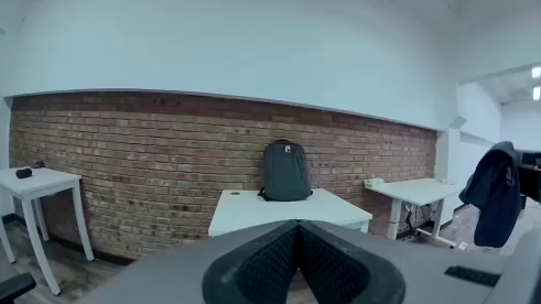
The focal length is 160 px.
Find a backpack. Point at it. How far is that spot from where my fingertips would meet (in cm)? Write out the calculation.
Where the fingertips would meet: at (304, 217), depth ≈ 11.0 cm
Backpack: at (287, 183), depth ≈ 99.0 cm
Ahead = object depth - fingertip depth = 99.0 - 11.0 = 88.0 cm
Right of the fingertips ≈ -4.6 cm
Down from the fingertips ≈ 20.5 cm
Distance = √(ahead² + right² + down²) = √(88.0² + (-4.6)² + 20.5²) = 90.5 cm
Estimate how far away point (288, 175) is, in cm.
100.9
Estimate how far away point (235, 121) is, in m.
1.167
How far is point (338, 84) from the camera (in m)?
1.263
